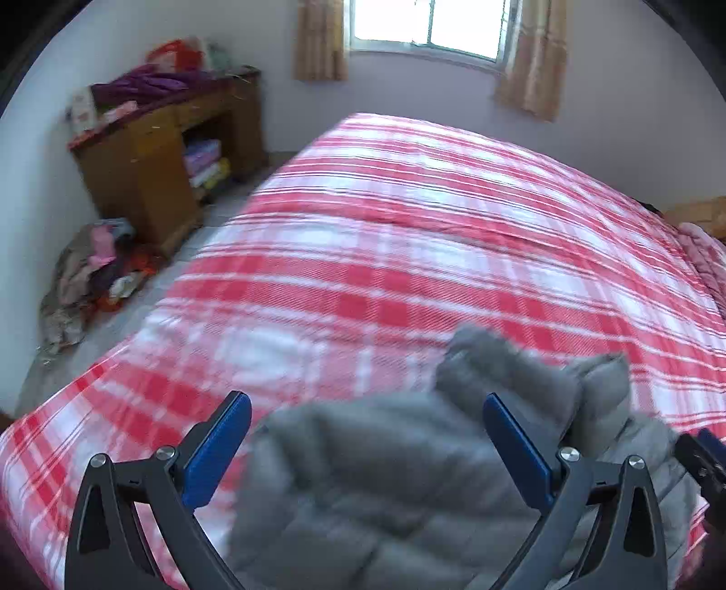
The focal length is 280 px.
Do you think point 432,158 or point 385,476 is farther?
point 432,158

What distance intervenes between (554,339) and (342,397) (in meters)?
0.24

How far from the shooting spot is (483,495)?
0.472 ft

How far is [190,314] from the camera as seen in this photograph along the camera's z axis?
10.24 inches

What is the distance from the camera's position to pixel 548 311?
11.28 inches

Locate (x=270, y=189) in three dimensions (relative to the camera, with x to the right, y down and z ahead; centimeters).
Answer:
(-16.4, -21.3, 43.3)

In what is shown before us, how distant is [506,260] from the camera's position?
13.36 inches

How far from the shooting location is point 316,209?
15.09 inches

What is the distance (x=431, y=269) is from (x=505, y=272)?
10.2 cm

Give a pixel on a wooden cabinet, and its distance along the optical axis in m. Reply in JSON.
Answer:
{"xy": [150, 168], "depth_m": 0.837}

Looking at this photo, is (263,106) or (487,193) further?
(263,106)

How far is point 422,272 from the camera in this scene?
12.19 inches

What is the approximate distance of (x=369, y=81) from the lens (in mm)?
1300

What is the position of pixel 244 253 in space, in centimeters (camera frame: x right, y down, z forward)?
(-15.0, -7.4, 32.1)

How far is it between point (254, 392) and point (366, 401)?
96 mm

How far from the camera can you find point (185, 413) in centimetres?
19.4

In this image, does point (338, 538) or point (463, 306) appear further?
point (463, 306)

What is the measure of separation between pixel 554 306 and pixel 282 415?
0.32m
